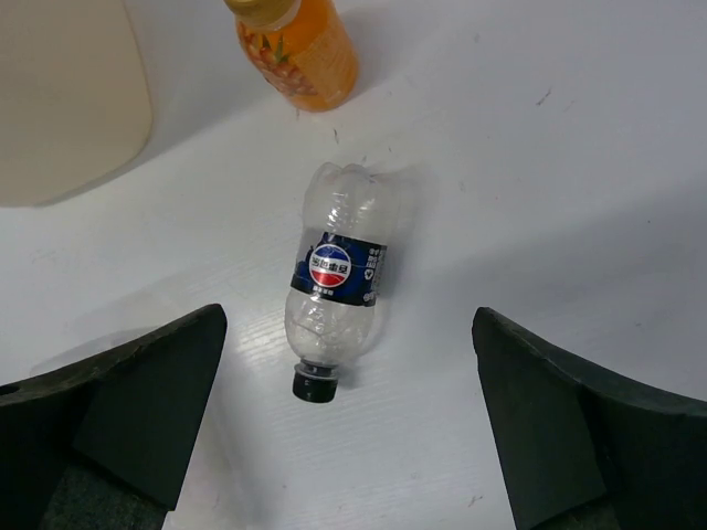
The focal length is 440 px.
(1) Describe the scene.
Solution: A clear plastic bottle with a dark blue label lies on a white surface between two dark gripper fingers. Part of an orange bottle is visible at the top, and a pale, cream-coloured object sits in the upper left corner.
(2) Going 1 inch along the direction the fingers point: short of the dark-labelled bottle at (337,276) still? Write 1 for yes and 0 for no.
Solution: 1
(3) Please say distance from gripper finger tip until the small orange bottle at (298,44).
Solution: The gap is 6.9 inches.
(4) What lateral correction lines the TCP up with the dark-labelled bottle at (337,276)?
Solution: Something like 0.4 inches left.
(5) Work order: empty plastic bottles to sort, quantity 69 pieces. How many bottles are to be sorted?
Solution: The work order lists 69 pieces to be sorted.
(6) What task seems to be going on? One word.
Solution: Grasping
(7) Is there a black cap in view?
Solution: Yes, the clear plastic bottle has a black cap.
